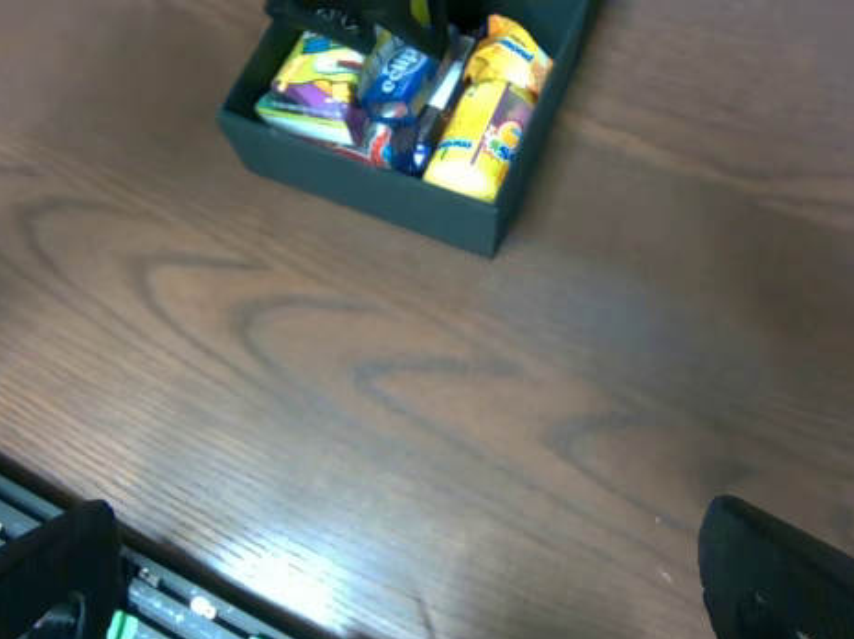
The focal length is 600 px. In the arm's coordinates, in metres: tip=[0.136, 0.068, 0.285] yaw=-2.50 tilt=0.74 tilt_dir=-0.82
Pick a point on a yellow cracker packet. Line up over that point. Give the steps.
Yellow cracker packet: pixel (509, 61)
Where the gripper would land: (449, 524)
Gap right in the image ≈ 0.050 m
Gap up in the image ≈ 0.309 m
Image right, in the arm's axes = (cos(yaw), sin(yaw)) = (cos(-2.50), sin(-2.50)) = (-0.801, -0.598)
Image up, in the arm's axes = (-sin(yaw), cos(yaw)) = (0.598, -0.801)
Move = gap right * image right + gap up * image up = 0.050 * (-0.801, -0.598) + 0.309 * (0.598, -0.801) = (0.145, -0.277) m
New position = tip + move = (0.136, 0.068) + (0.145, -0.277) = (0.281, -0.209) m
Distance to move = sqrt(0.145^2 + (-0.277)^2) = 0.313 m
Lined up already (within 0.02 m)? 0.313 >= 0.02, so no
